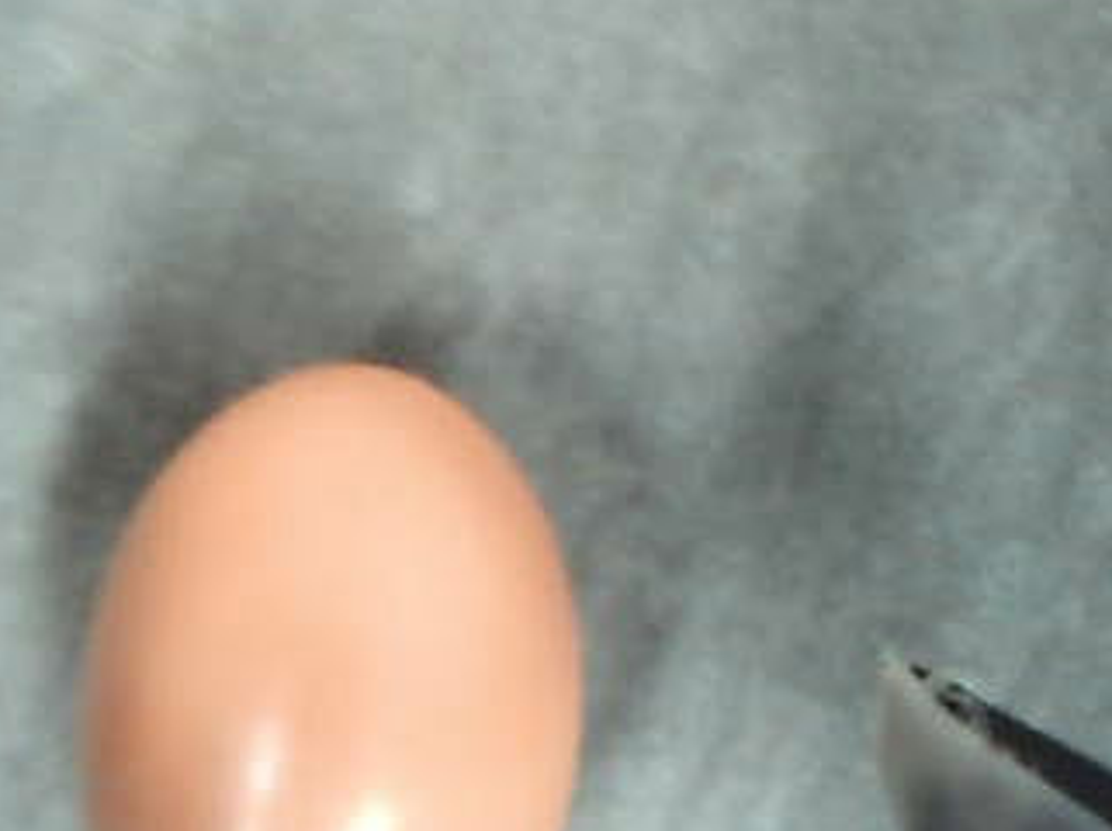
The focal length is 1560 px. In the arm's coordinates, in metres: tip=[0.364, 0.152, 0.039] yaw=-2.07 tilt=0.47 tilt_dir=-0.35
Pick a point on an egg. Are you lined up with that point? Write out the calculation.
Egg: at (334, 718)
Where the gripper would land: (376, 697)
Gap right in the picture ≈ -0.002 m
Gap up in the picture ≈ 0.000 m
Picture right, in the arm's axes = (cos(yaw), sin(yaw)) = (cos(-2.07), sin(-2.07)) = (-0.479, -0.878)
Picture up, in the arm's axes = (-sin(yaw), cos(yaw)) = (0.878, -0.479)
Move = gap right × picture right + gap up × picture up = -0.002 × (-0.479, -0.878) + 0.000 × (0.878, -0.479) = (0.001, 0.002) m
New position = tip + move = (0.364, 0.152) + (0.001, 0.002) = (0.365, 0.154) m
Distance to move = √(0.001² + 0.002²) = 0.002 m
Lined up (within 0.02 m)? 0.002 < 0.02, so yes
